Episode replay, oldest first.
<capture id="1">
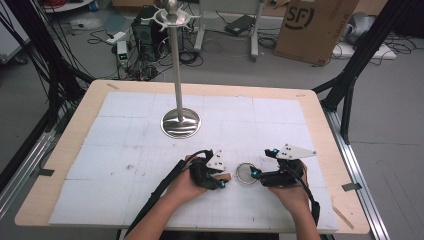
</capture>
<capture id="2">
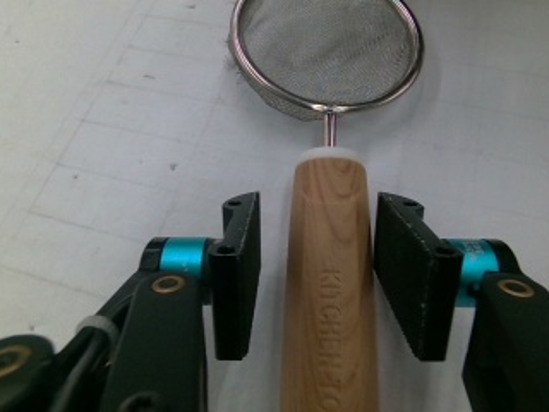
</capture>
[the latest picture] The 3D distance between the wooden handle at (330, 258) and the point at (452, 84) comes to 3.8 inches.
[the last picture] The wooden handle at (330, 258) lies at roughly 3.3 inches from the camera.
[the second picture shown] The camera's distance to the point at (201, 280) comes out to 3.0 inches.
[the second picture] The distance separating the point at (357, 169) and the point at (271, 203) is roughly 1.4 inches.
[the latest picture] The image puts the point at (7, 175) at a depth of 5.4 inches.
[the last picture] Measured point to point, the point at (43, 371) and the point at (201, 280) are 1.2 inches apart.
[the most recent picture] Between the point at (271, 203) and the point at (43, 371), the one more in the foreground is the point at (43, 371).
